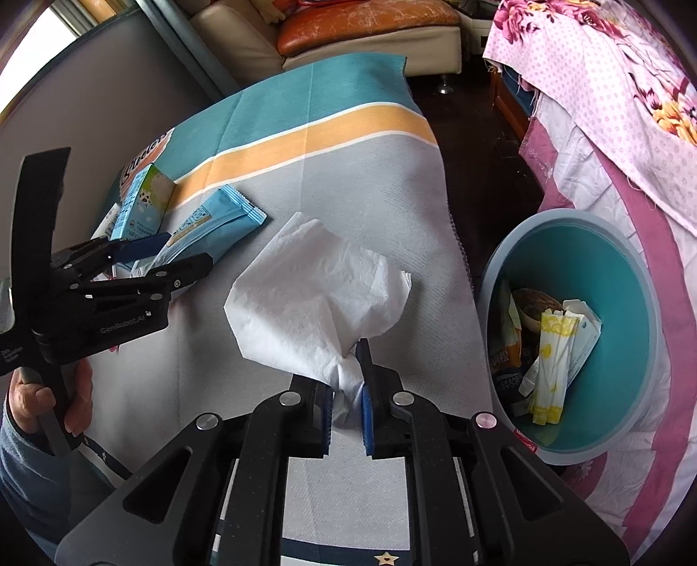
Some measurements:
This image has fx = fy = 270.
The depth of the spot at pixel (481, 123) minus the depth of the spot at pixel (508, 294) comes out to 53 cm.
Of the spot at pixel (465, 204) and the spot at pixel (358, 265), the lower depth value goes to the spot at pixel (358, 265).
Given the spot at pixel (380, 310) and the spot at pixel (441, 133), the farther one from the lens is the spot at pixel (441, 133).
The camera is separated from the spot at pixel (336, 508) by 12 cm.
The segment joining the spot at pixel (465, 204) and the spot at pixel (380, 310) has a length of 72 cm.
